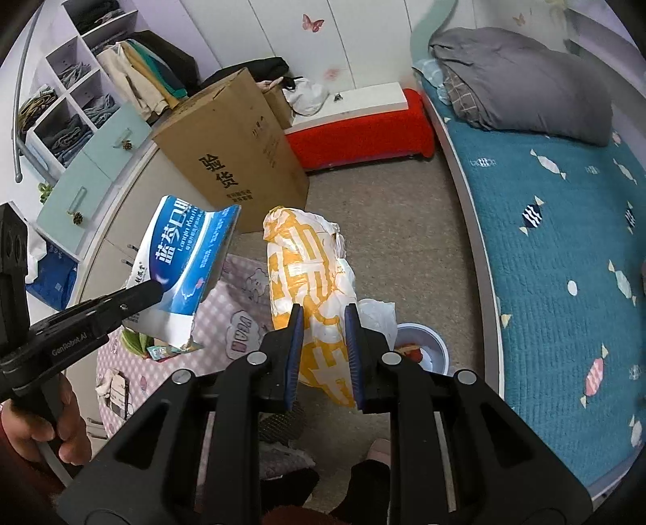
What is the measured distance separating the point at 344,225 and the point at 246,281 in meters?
0.776

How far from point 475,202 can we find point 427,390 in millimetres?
748

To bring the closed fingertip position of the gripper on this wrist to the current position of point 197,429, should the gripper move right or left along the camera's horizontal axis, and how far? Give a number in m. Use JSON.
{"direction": "left", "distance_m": 0.040}

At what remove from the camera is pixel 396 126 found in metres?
1.133

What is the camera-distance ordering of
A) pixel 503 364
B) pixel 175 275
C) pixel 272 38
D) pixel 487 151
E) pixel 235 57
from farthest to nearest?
pixel 235 57, pixel 272 38, pixel 487 151, pixel 503 364, pixel 175 275

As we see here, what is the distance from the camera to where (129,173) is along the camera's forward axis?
0.864 m

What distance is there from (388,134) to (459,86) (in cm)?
52.4

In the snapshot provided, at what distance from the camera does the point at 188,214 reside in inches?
7.37

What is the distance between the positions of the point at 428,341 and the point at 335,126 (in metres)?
1.081

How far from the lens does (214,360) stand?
1.076 feet

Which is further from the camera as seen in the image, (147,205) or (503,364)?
(147,205)

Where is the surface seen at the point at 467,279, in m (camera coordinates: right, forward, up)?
(0.601, 0.922, -0.130)

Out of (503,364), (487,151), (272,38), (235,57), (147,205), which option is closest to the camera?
(503,364)

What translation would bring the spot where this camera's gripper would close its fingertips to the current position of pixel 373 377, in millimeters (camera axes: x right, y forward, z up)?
(15, -56, -6)

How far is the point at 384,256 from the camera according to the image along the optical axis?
111.7 cm

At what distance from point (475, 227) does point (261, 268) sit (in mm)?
629

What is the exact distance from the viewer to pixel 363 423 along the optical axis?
0.769 m

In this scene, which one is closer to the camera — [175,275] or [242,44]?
[175,275]

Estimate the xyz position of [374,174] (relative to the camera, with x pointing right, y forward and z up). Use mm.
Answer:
(290, 1399, 437)

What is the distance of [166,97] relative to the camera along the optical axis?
0.885m

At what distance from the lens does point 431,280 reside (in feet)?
3.223

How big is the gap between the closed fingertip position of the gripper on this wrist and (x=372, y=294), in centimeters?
94.7

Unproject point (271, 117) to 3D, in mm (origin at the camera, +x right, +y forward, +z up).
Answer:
(-265, 1095, 650)

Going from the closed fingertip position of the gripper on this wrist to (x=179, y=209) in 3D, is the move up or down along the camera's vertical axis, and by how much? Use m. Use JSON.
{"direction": "up", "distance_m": 0.069}

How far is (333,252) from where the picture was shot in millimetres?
140

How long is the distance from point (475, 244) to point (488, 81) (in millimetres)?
610

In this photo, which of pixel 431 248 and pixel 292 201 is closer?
pixel 431 248
